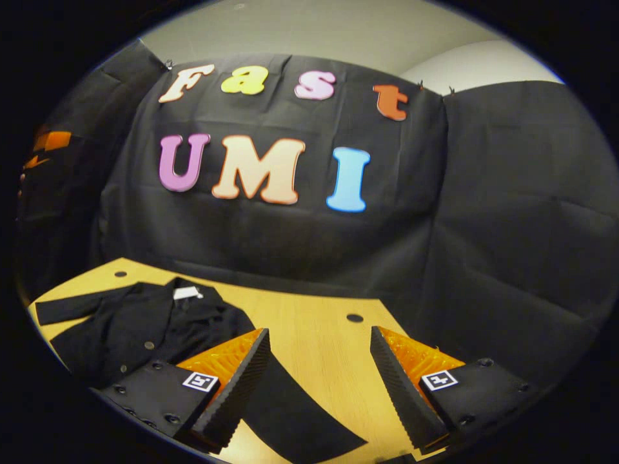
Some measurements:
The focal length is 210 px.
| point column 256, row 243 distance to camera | 869 mm. |
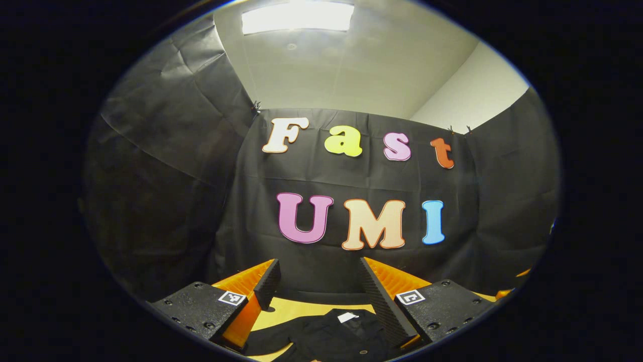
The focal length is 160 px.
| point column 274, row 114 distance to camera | 1048 mm. |
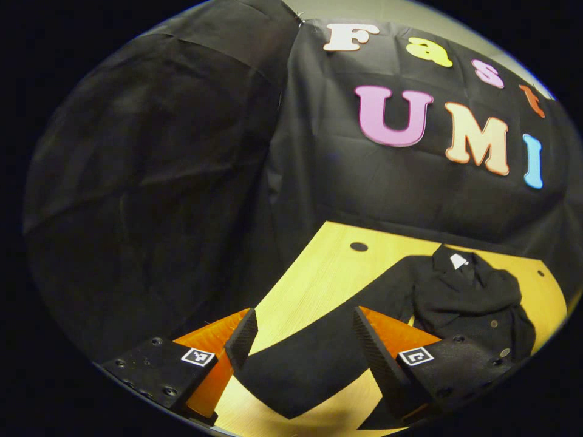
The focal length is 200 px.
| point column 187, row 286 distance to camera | 367 mm. |
